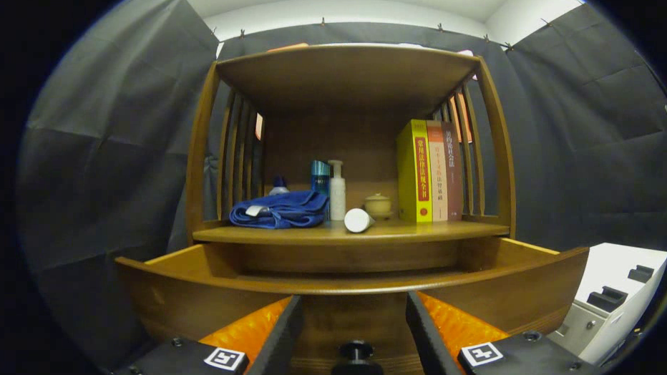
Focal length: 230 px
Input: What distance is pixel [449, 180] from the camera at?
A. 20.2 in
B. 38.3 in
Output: A
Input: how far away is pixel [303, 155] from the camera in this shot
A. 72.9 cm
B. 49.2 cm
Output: A
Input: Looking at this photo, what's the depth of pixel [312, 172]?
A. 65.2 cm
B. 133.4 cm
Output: A
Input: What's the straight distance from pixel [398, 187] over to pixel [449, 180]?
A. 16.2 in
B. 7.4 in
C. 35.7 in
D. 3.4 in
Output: B
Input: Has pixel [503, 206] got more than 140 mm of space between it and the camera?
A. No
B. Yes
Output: B
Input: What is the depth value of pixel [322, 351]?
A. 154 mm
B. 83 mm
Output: A
